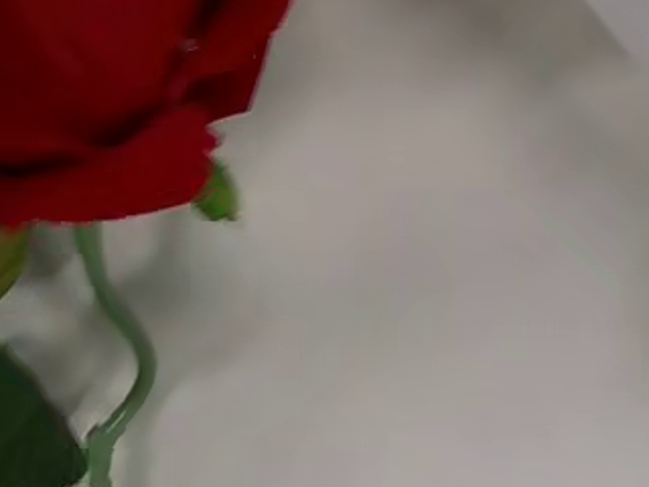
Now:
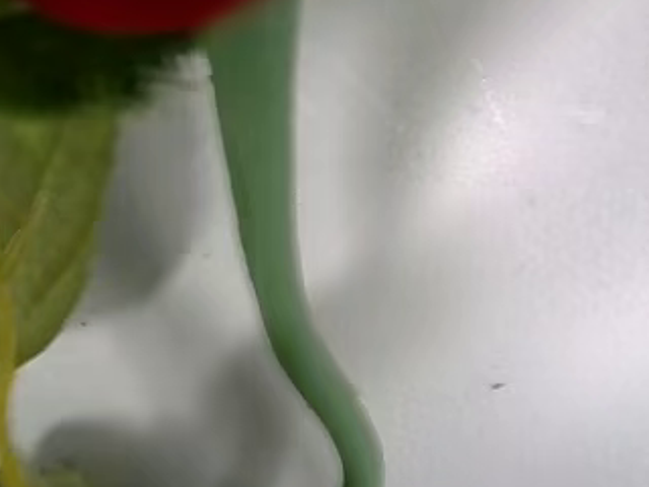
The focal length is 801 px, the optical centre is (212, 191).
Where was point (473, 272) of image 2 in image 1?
[251, 248]
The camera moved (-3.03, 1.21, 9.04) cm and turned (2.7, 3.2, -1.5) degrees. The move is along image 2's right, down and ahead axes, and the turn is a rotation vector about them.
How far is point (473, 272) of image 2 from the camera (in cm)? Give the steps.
Match in image 1: (251, 248)
Lens distortion: small
Corrected for the turn = (251, 248) rotated by (-2.7, -3.2, 1.5) degrees = (204, 286)
Shift in x = 204 - 473 = -269 px
Pixels from centre = 204 - 212 = -8 px
Depth = (focal length · move right - pixels from centre · move ahead) / shift = (801 · (-3.03) - (-8) · 9.04) / (-269) = (-2427.03 - (-72.32)) / (-269) = -2354.71 / (-269) = 8.8 cm
